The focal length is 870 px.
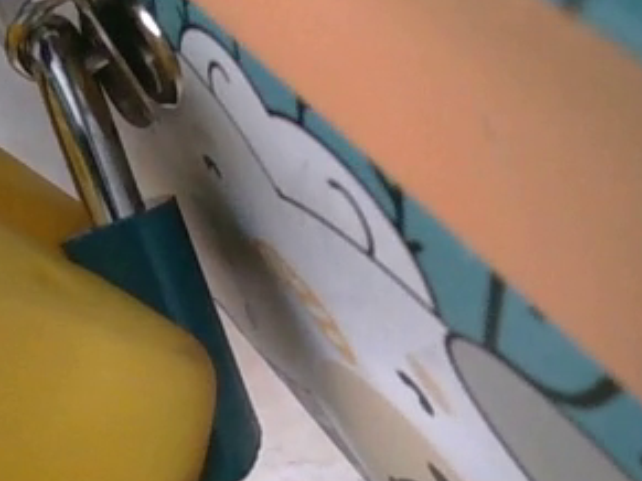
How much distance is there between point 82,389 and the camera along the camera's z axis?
6.2cm

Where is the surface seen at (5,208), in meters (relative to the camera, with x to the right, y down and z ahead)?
(-0.031, -0.003, 0.084)

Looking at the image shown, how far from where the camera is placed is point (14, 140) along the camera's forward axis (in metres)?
0.205

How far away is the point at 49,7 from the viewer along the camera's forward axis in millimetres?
84

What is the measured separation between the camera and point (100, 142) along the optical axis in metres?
0.083

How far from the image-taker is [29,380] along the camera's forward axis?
0.190 feet

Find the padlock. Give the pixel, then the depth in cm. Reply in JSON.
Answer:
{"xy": [197, 290], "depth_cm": 8.0}

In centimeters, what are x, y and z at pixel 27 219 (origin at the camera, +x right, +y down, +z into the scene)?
(-2.9, -0.2, 8.4)

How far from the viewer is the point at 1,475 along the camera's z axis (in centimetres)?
5.7

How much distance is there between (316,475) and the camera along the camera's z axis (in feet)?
0.479

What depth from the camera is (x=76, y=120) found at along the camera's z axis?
0.272 ft
